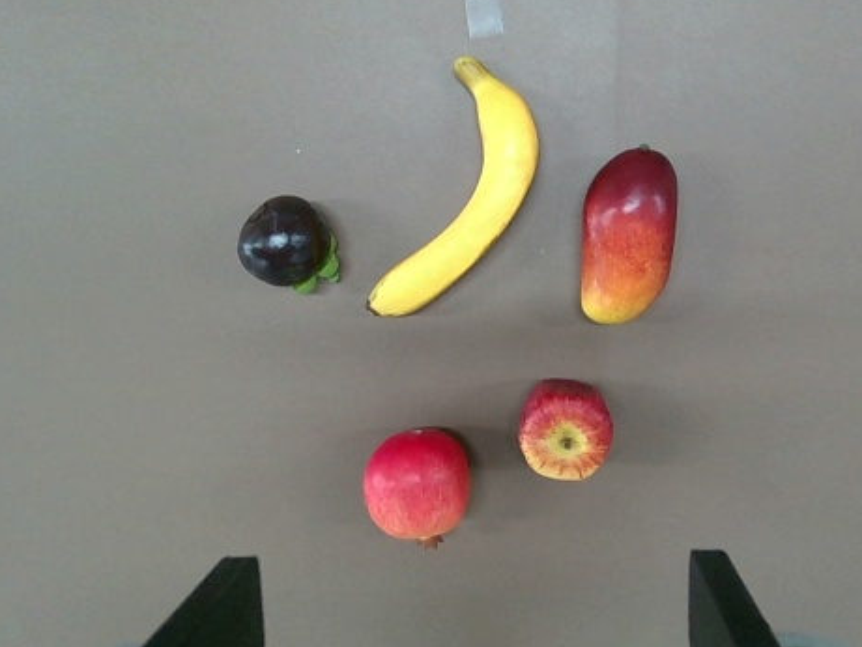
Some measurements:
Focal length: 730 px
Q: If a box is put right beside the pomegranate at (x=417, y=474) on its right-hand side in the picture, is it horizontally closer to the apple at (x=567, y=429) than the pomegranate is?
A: yes
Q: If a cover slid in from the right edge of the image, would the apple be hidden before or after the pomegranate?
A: before
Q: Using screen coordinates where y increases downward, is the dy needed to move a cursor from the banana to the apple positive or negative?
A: positive
